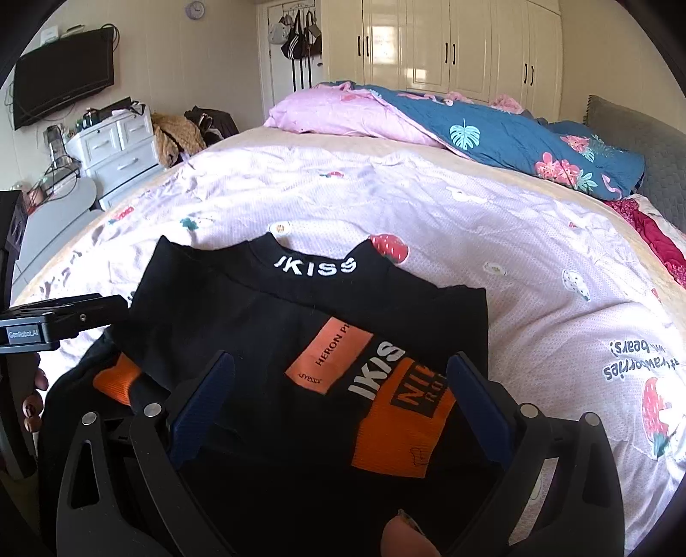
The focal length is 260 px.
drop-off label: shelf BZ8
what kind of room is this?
it's a bedroom.
How far does the black sweater at pixel (266,326) lie from the point of view of this shot (mm)?
230 millimeters.
Q: distance between the black sweater at pixel (266,326) and pixel (515,186) (mm)?
682 millimeters.
Pick the farther one: the pink printed bedspread at pixel (493,240) or pixel (322,285).
The pink printed bedspread at pixel (493,240).
What's the distance to pixel (172,111) from the camera position (mm)?
1518 millimeters.
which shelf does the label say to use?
shelf BZ8
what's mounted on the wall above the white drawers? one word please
tv
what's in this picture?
a gripper camera view of a black top with orange patches and white lettering laid out on a bed, with cabinets, drawers and a wall-mounted tv in the background.
